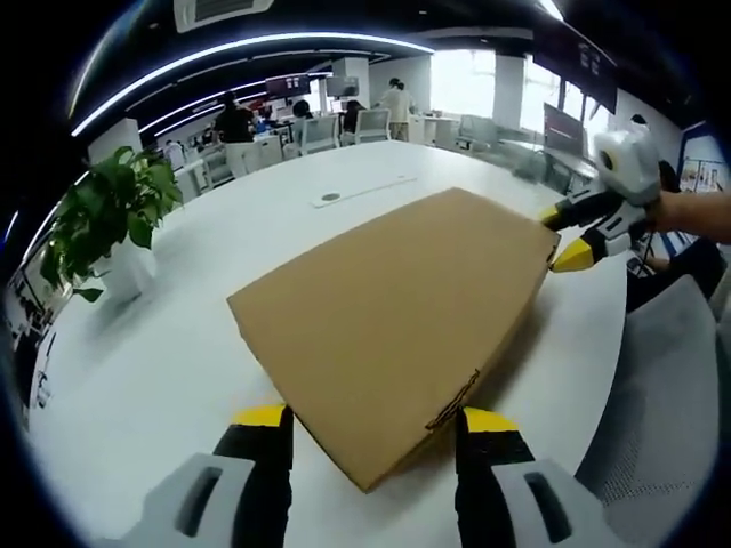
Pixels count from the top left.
Estimate how far from the lens the surface at (352, 129) is. Use centimeters. Leave out the unit. -> 241.6
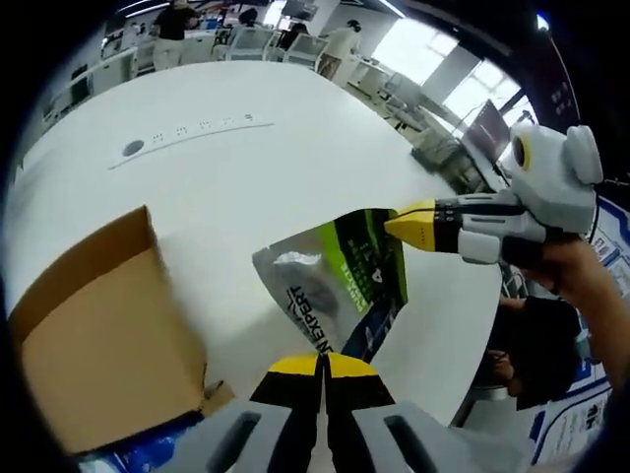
Estimate how far from the lens the surface at (322, 215) is. Use centimeters. Leave out the unit. -> 25.3
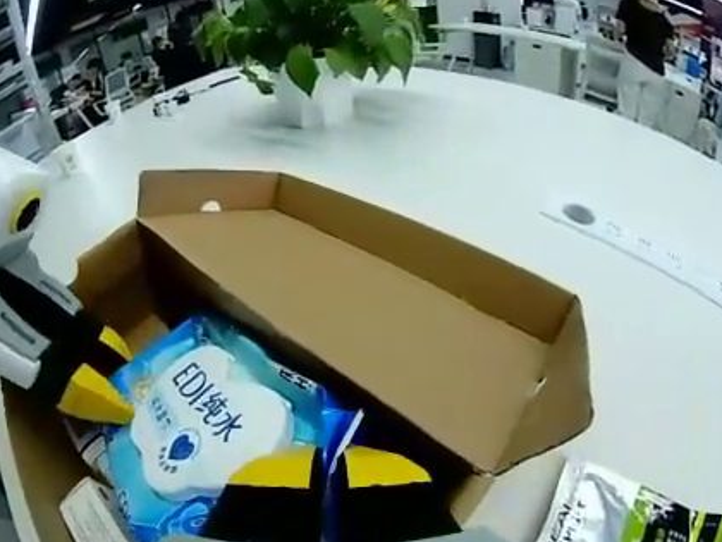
Estimate how far from the lens the surface at (201, 391) is. Use centimeters. Leave out the unit. -> 16.2
